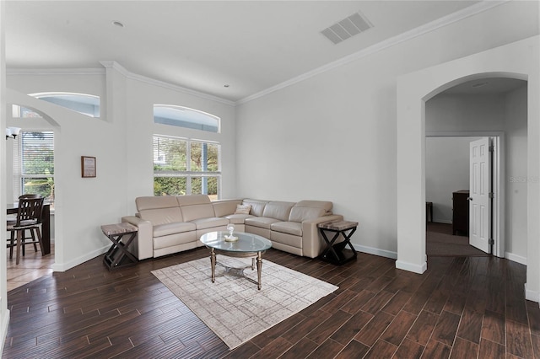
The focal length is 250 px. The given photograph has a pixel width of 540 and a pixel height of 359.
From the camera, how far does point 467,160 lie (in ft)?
22.5

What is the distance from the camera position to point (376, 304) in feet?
8.32

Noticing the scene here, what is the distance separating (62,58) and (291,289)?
207 inches

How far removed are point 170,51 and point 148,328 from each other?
3872 millimetres

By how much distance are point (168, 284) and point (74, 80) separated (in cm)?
443

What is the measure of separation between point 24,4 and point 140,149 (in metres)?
2.61

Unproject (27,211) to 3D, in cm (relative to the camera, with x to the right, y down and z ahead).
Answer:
(-378, 51, 393)

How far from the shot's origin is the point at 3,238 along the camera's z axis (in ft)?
7.12

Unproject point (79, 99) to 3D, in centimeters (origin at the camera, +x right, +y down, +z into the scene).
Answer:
(-378, -160, 501)

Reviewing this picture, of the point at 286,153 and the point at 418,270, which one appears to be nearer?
the point at 418,270

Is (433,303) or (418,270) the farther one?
(418,270)

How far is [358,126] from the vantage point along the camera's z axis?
4309 millimetres

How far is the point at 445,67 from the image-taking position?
3.07 metres

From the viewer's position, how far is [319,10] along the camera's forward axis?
10.2 ft

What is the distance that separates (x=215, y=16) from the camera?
3.18 metres

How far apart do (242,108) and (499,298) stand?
5995mm

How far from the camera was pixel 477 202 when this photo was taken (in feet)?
14.8

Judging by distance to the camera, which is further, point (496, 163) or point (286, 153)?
point (286, 153)

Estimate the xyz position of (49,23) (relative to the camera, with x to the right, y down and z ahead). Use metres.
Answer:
(-2.88, -2.04, 3.29)

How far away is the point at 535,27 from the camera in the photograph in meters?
2.80

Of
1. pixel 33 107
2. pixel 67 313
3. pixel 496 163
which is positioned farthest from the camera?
pixel 496 163

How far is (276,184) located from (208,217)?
1672mm

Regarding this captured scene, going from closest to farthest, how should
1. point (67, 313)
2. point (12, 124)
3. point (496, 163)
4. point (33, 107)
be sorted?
point (67, 313) < point (33, 107) < point (496, 163) < point (12, 124)
